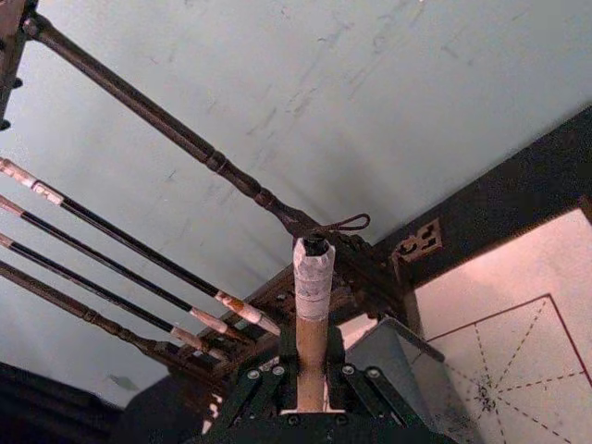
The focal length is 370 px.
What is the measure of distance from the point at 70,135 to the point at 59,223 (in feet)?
0.515

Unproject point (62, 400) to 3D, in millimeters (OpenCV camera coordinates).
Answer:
(-552, 426, 860)

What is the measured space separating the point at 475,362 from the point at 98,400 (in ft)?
3.201

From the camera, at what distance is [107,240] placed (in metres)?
0.492

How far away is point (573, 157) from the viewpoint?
269mm

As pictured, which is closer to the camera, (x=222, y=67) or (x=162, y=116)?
(x=162, y=116)

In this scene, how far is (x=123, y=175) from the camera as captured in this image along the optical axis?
1.347 feet

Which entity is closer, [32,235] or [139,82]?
[139,82]

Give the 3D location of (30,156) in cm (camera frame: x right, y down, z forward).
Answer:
(-30.3, -7.6, 41.5)

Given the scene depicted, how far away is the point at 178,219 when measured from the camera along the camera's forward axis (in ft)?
1.461

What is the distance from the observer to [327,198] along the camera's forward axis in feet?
1.277

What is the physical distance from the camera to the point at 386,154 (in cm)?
34.6

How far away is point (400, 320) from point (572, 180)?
159mm

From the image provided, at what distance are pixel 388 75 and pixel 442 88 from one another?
4.7 centimetres

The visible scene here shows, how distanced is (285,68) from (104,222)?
0.625 feet

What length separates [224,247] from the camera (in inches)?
18.37

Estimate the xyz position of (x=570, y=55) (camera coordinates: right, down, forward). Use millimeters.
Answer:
(206, -125, 270)

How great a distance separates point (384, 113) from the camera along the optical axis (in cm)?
32.0

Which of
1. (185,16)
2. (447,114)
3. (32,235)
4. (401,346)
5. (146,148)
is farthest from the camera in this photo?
(32,235)

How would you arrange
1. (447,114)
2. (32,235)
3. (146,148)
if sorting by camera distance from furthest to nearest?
(32,235)
(146,148)
(447,114)

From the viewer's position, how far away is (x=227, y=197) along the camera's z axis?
1.345ft

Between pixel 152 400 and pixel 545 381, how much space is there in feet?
2.426
